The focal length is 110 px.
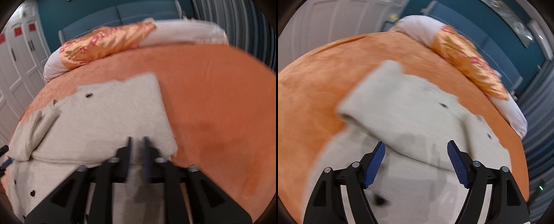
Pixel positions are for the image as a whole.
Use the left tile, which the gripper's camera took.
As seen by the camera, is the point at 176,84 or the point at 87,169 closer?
the point at 87,169

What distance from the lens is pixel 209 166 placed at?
9.4 cm

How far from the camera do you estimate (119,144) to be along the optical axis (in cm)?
13.3

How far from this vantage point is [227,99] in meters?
0.16

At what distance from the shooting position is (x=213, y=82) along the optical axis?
20.1 cm

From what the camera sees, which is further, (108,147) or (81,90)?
(81,90)

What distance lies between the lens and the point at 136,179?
4.08 inches

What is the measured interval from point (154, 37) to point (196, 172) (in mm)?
677

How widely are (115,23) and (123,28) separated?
0.91 meters

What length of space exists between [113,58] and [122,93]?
1.364ft

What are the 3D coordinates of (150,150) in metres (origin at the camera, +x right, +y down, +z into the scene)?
(0.012, 0.036, 0.095)

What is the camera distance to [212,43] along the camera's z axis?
21.11 inches

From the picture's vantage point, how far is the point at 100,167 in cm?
6.8

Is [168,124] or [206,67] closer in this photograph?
[168,124]

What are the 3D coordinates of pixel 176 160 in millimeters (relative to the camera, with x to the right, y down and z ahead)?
(47, 59, 113)

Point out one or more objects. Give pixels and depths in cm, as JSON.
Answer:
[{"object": "cream garment", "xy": [107, 117], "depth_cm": 17.1}]

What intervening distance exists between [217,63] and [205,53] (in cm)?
13.1

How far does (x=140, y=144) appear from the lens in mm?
126
